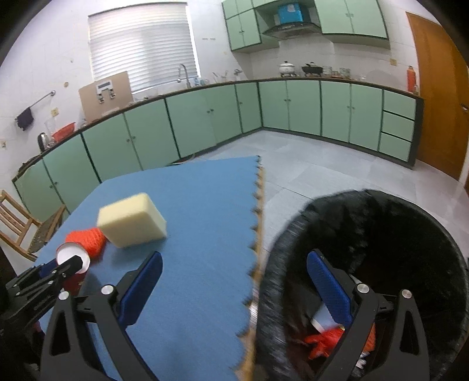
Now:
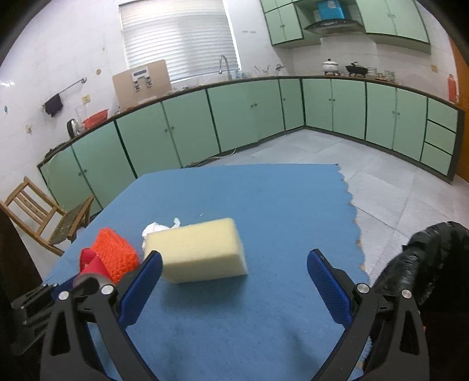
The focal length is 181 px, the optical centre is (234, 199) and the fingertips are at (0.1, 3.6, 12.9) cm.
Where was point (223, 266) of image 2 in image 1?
[144, 226]
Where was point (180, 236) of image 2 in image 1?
[114, 207]
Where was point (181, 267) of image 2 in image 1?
[114, 227]
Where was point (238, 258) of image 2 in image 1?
[150, 218]
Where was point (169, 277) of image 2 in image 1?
[114, 242]
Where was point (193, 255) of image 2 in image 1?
[119, 215]
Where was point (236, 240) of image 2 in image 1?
[148, 205]
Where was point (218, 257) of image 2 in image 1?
[134, 214]
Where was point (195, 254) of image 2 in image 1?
[121, 215]
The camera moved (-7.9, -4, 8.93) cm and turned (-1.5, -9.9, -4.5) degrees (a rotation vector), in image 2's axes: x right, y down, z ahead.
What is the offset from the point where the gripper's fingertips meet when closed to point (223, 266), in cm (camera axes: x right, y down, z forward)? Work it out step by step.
In image 1: (144, 226)
Lens distortion: large, but it mostly cancels out here
Without the rotation = (144, 226) rotated by (1.5, 9.9, 4.5) degrees = (179, 214)
Shift in y = 214 - 266 = -52 px
Pixels from centre = 214 - 199 = 15 px
Depth = (focal length * move down - pixels from centre * move ahead) / shift = (181 * (-4) - 15 * 8.93) / (-52) = (-724 - 133.95) / (-52) = -857.95 / (-52) = 16.5 cm
Right of the camera ~ -1.1 cm
Down from the camera ~ 6.5 cm
From the fingertips = (right, down, depth) - fingertips = (-1.1, 6.5, 16.5) - (0.1, 3.6, 12.9) = (-1.2, 2.9, 3.6) cm
Between the fingers? no
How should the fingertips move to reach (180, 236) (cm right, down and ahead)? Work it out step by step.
In image 1: (114, 207)
Lens distortion: large, but it mostly cancels out here
Without the rotation = (114, 207) rotated by (1.5, 9.9, 4.5) degrees = (155, 194)
Shift in y = 194 - 236 = -42 px
Pixels from centre = 194 - 199 = -5 px
Depth = (focal length * move down - pixels from centre * move ahead) / shift = (181 * (-4) - (-5) * 8.93) / (-42) = (-724 - (-44.65)) / (-42) = -679.35 / (-42) = 16.2 cm
Right of the camera ~ -5.1 cm
Down from the camera ~ 3.5 cm
From the fingertips = (right, down, depth) - fingertips = (-5.1, 3.5, 16.2) - (0.1, 3.6, 12.9) = (-5.2, -0.1, 3.3) cm
Between the fingers? no
